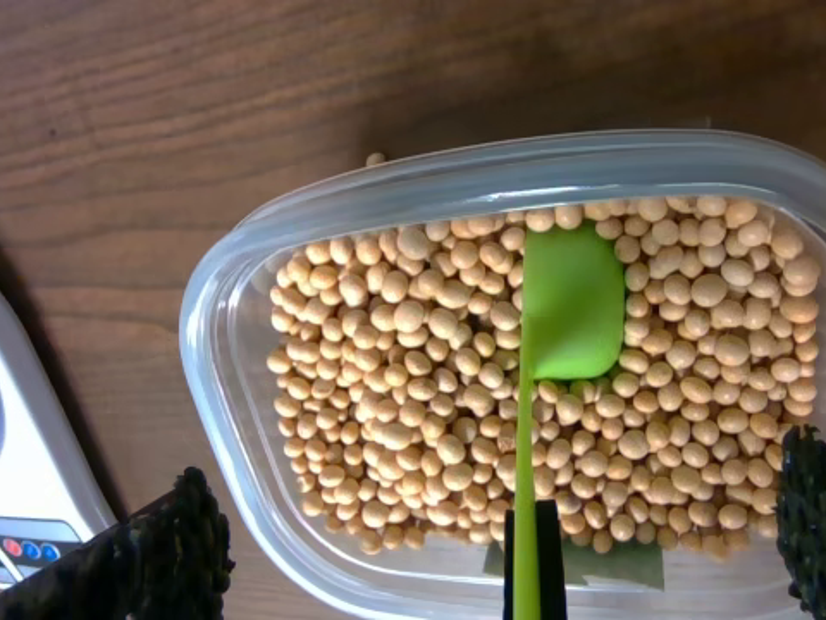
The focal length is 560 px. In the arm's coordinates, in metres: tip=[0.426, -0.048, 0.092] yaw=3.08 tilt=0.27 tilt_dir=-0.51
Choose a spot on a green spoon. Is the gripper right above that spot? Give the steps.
Green spoon: pixel (575, 291)
Where the gripper would land: (529, 385)
Gap right in the image ≈ 0.010 m
Gap up in the image ≈ 0.027 m
Image right, in the arm's axes = (cos(yaw), sin(yaw)) = (cos(3.08), sin(3.08)) = (-0.998, 0.062)
Image up, in the arm's axes = (-sin(yaw), cos(yaw)) = (-0.062, -0.998)
Move = gap right × image right + gap up × image up = 0.010 × (-0.998, 0.062) + 0.027 × (-0.062, -0.998) = (-0.012, -0.026) m
Target = tip + move = (0.426, -0.048) + (-0.012, -0.026) = (0.414, -0.074) m
Distance to move = √((-0.012)² + (-0.026)²) = 0.029 m
Lined up (within 0.02 m)? 0.029 ≥ 0.02, so no
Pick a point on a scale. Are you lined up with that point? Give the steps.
Scale: pixel (21, 505)
Where the gripper would land: (529, 385)
Gap right in the image ≈ -0.254 m
Gap up in the image ≈ -0.113 m
Image right, in the arm's axes = (cos(yaw), sin(yaw)) = (cos(3.08), sin(3.08)) = (-0.998, 0.062)
Image up, in the arm's axes = (-sin(yaw), cos(yaw)) = (-0.062, -0.998)
Move = gap right × image right + gap up × image up = -0.254 × (-0.998, 0.062) + (-0.113) × (-0.062, -0.998) = (0.260, 0.097) m
Target = tip + move = (0.426, -0.048) + (0.260, 0.097) = (0.686, 0.049) m
Distance to move = √(0.260² + 0.097²) = 0.278 m
Lined up (within 0.02 m)? 0.278 ≥ 0.02, so no
